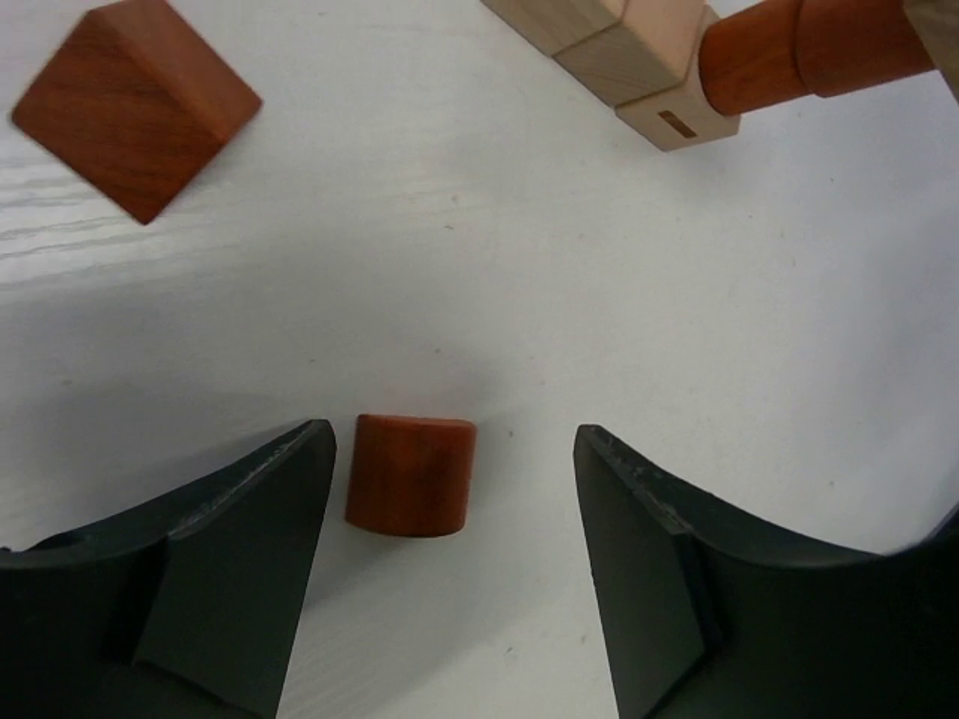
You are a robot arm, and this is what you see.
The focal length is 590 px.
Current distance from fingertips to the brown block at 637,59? 12 cm.
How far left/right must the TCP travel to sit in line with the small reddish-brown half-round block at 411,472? Left: 1 cm.
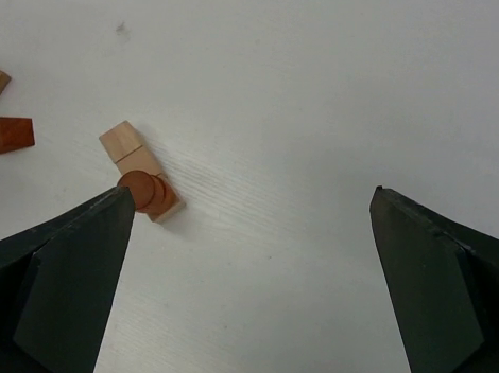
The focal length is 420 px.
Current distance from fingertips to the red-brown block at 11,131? 33 cm.
